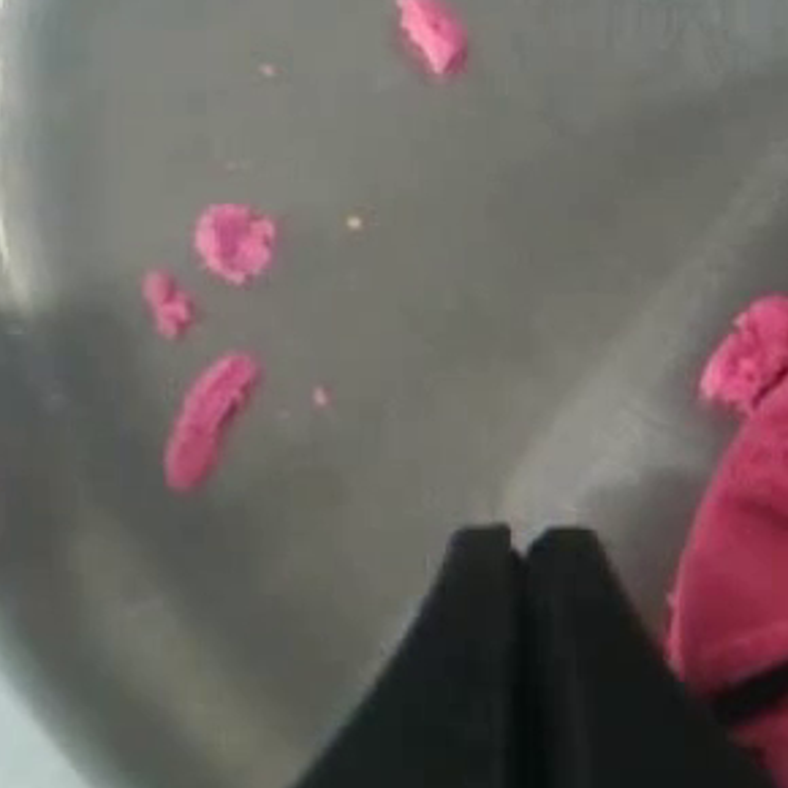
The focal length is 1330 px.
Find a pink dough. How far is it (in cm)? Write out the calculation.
Location: (224, 387)
Opposite edges: (171, 485), (239, 355)
Span in pixels = √((239 - 171)² + (485 - 355)²) = 147 px
True span ≈ 1.6 cm
Depth = focal length · true span / span in pixels = 1330 · 1.6 / 147 = 14.5 cm
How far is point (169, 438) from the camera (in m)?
0.15
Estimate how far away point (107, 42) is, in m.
0.17
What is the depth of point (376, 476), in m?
0.15
